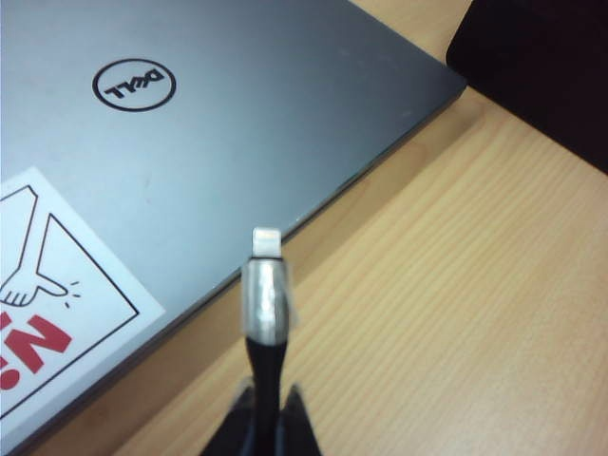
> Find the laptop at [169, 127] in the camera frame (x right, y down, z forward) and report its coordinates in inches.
(-2.8, -2.0, 8.3)
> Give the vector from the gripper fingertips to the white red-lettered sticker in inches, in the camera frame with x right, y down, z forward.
(-3.1, -0.4, 2.6)
